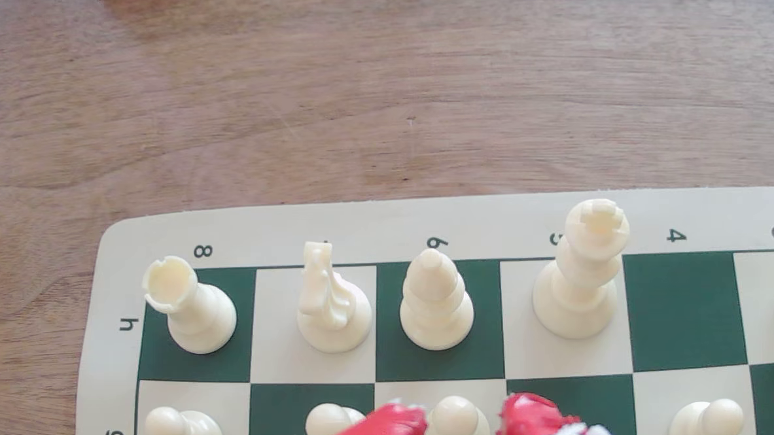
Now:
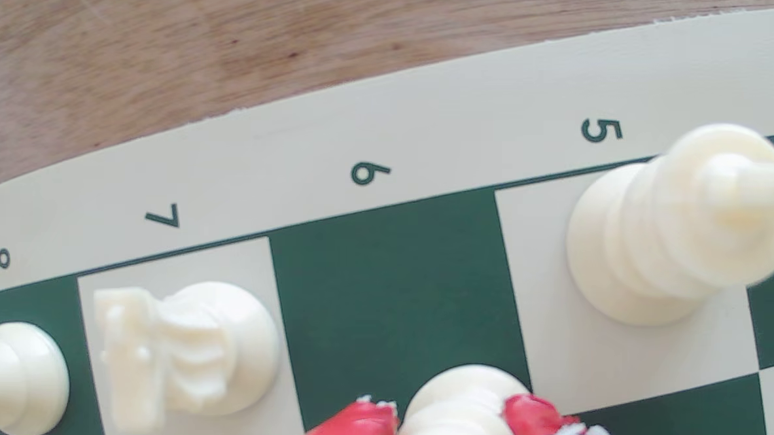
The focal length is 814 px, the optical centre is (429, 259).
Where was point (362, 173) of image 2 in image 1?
[433, 242]
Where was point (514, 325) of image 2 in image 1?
[499, 331]
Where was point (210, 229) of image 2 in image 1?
[344, 257]
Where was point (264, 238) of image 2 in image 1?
[374, 266]
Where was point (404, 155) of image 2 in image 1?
[456, 237]
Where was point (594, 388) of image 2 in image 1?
[536, 369]
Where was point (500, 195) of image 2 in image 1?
[502, 264]
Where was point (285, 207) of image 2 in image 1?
[388, 253]
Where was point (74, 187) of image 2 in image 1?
[265, 222]
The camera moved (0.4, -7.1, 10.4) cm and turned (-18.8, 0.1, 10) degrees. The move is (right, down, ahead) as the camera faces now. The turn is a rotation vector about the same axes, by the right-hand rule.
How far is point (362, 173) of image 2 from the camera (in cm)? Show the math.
In image 1: (433, 242)
Lens distortion: small
Without the rotation = (433, 242) rotated by (18.8, -0.1, -10) degrees = (404, -36)
Disparity in y = -36 - 173 = -209 px
Pixels from centre = -36 - 259 = -295 px
Depth = (focal length × move down - pixels from centre × move ahead) / disparity = (814 × (-7.1) - (-295) × 10.4) / (-209) = (-5779.4 - (-3068)) / (-209) = -2711.4 / (-209) = 13.0 cm
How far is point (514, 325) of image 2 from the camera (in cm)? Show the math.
In image 1: (499, 331)
Lens distortion: small
Without the rotation = (499, 331) rotated by (18.8, -0.1, -10) degrees = (487, 48)
Disparity in y = 48 - 325 = -277 px
Pixels from centre = 48 - 259 = -211 px
Depth = (focal length × move down - pixels from centre × move ahead) / disparity = (814 × (-7.1) - (-211) × 10.4) / (-277) = (-5779.4 - (-2194.4)) / (-277) = -3585 / (-277) = 12.9 cm
